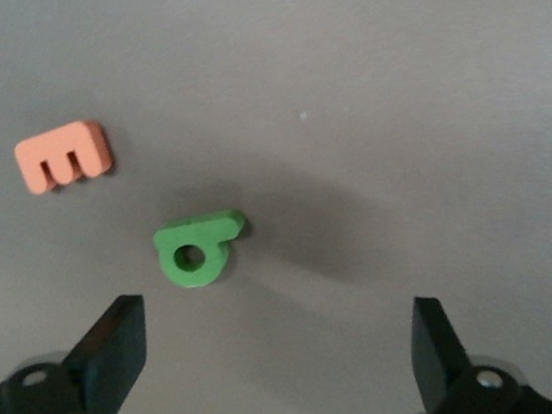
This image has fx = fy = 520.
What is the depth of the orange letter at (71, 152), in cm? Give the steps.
True size ~ 3.4 cm
Endpoints: (20, 170), (108, 141)
Apparent size = sqrt((108 - 20)**2 + (170 - 141)**2) = 93 px
Depth = focal length * true size / apparent size = 520 * 3.4 / 93 = 19.0 cm
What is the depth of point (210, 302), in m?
0.198
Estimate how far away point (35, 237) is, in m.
0.202
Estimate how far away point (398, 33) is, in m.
0.172
